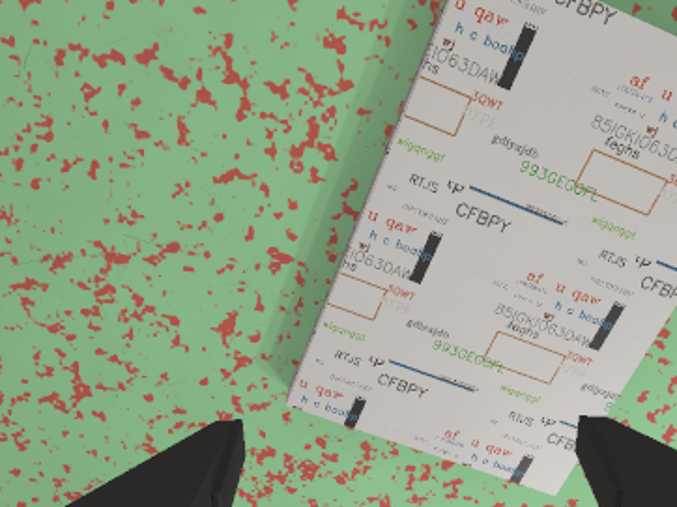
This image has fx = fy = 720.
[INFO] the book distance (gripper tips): 0.250 meters.
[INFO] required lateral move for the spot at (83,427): Left.
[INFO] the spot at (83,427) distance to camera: 0.432 meters.
